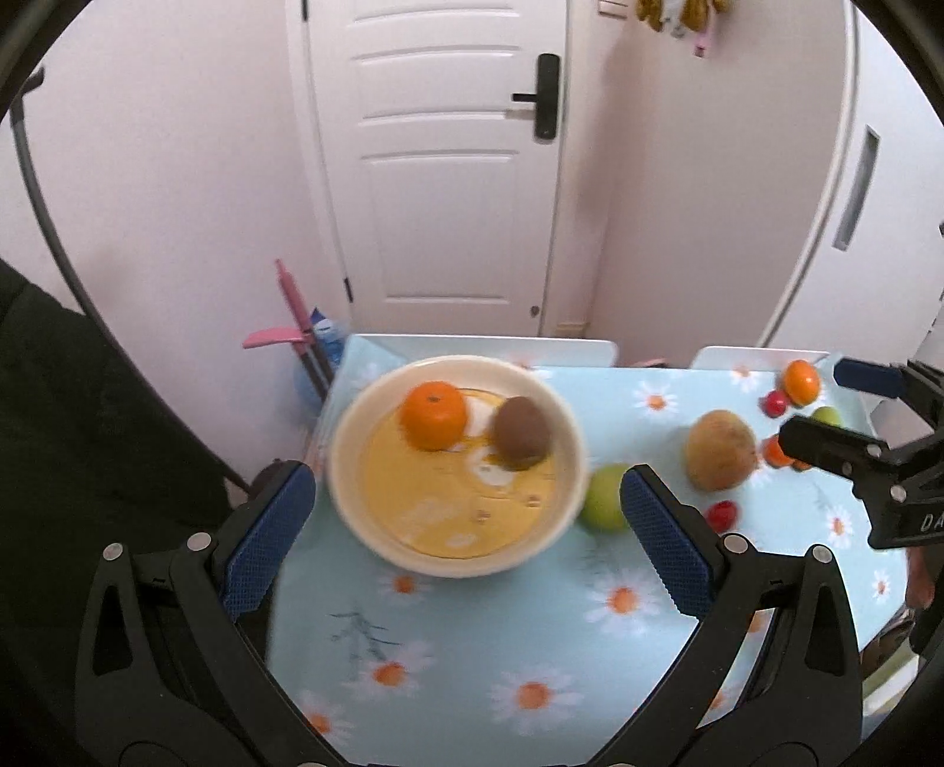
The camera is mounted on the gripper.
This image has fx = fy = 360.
In image terms, the vertical direction the bowl at (483, 374) must move to reach the green apple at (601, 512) is down.
Pushing the bowl at (483, 374) to the green apple moves it, in depth from the camera, closer
The green apple is placed, relative to the orange at (434, 413), to the right in this shot.
